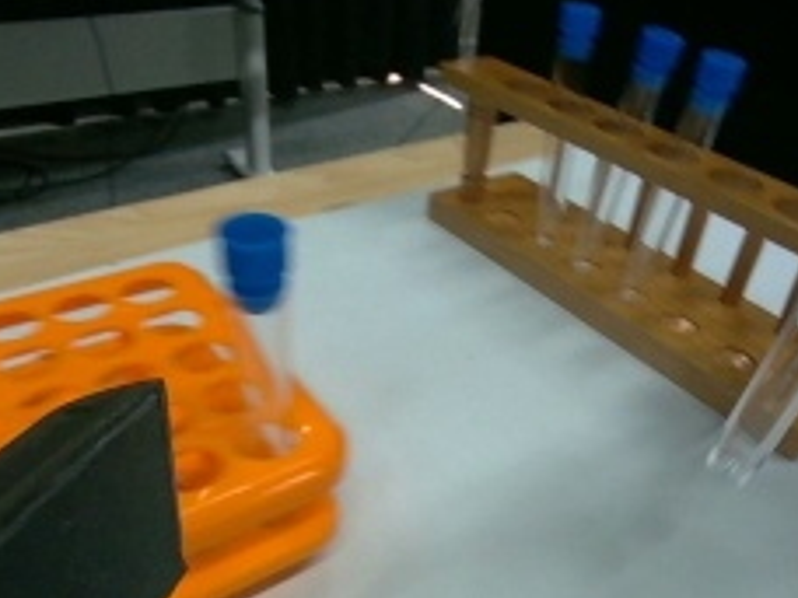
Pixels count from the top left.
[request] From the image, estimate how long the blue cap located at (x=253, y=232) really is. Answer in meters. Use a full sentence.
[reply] The real-world length of the blue cap located at (x=253, y=232) comes to approximately 0.022 m.
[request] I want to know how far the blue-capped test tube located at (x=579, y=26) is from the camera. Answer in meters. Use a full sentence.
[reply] The blue-capped test tube located at (x=579, y=26) is at a depth of 0.329 m.
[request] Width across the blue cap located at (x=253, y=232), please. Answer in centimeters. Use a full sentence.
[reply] The span of the blue cap located at (x=253, y=232) from edge to edge is 1.3 cm.
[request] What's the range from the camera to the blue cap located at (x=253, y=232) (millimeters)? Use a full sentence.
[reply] The camera sees the blue cap located at (x=253, y=232) at a depth of 169 mm.
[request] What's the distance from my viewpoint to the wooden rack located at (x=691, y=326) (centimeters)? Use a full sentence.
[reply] The wooden rack located at (x=691, y=326) lies at roughly 34.5 cm from the camera.
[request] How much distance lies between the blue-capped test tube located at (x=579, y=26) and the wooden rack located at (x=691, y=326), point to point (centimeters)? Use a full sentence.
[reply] The real-world distance between the blue-capped test tube located at (x=579, y=26) and the wooden rack located at (x=691, y=326) is approximately 14.1 cm.
